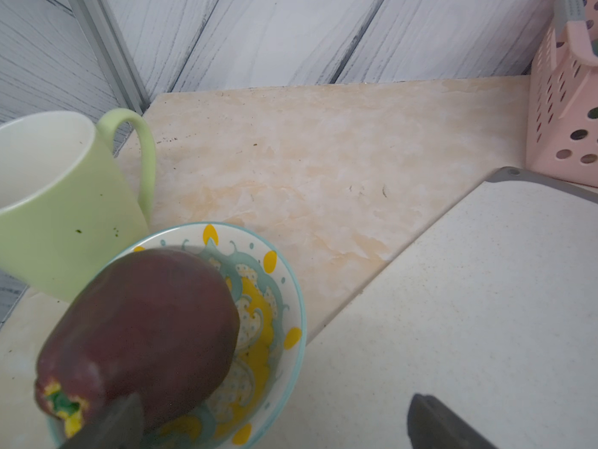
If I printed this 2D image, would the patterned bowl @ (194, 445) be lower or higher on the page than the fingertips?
lower
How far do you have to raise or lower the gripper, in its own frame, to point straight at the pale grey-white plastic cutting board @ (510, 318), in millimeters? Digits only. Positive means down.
26
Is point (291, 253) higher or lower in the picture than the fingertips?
higher
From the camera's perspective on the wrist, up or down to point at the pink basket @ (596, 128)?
up
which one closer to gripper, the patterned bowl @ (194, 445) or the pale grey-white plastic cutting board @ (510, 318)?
patterned bowl
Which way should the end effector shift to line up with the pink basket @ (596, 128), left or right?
right
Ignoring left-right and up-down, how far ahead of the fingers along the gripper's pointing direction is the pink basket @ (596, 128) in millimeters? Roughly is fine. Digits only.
139
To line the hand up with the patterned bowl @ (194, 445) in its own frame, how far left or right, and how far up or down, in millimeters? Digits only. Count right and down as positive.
(-28, 40)
